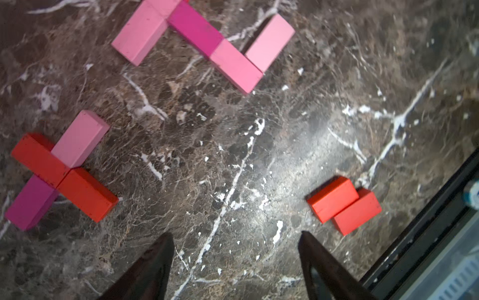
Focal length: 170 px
What left/right and up/down correction puts the magenta block @ (187, 21) dead ahead of the jaws (centimeters)?
Answer: left by 5.5, up by 12.0
Need to align with the light pink block @ (233, 65): what's my horizontal and vertical correction (centimeters)?
Answer: left by 0.2, up by 7.8
Tell me which way, left or right, the TCP should go for the red block @ (365, 208).
Answer: right
Report the distance the light pink block @ (233, 65) lies ahead of the fingertips along the gripper's heading. I need it in centimeters. Leave out the unit.
Answer: 15.5
